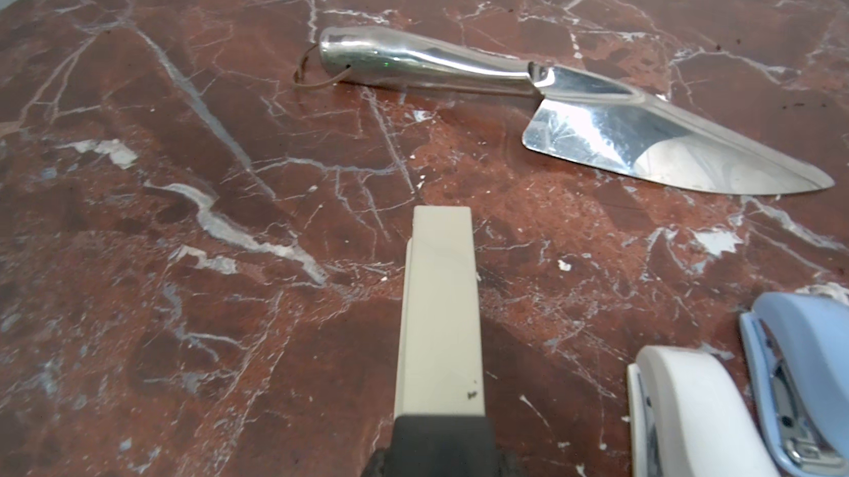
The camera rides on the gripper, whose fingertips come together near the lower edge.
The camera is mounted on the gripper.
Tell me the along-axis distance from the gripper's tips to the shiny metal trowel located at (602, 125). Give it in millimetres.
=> approx. 134 mm
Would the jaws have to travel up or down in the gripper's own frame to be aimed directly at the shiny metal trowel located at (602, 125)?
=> up
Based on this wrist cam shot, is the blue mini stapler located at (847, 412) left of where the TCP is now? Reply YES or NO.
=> NO
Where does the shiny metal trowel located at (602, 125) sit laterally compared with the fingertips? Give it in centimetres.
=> right by 9 cm
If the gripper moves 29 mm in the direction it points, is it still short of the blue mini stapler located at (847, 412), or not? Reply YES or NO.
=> NO
